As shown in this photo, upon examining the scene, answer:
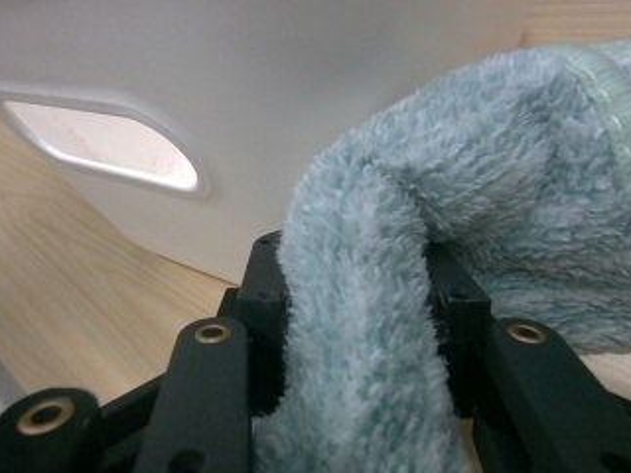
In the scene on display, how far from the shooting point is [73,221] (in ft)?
0.90

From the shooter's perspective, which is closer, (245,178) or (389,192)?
(389,192)

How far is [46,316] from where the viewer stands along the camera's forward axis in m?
0.23

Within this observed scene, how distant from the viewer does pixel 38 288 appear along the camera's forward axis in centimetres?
24.4

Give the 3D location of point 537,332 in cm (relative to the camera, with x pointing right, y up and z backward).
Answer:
(3.7, -1.6, -7.2)

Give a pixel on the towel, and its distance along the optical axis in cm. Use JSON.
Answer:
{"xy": [497, 198], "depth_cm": 8.1}

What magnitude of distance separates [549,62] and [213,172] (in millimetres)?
89

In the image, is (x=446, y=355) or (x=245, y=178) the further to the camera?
(x=245, y=178)

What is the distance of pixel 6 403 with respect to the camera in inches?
10.12

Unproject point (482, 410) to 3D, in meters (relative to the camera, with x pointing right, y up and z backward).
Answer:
(0.028, -0.030, -0.073)

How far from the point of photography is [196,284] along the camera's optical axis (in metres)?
0.21

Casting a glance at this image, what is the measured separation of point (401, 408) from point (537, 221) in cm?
4.7

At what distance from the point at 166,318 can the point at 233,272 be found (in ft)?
0.14

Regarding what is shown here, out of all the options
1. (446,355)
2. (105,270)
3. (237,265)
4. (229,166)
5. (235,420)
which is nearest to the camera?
(235,420)

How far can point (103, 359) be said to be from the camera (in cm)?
20.2

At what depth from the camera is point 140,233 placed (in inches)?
8.59

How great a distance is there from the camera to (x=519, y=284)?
9.1 centimetres

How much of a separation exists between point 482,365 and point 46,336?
0.23m
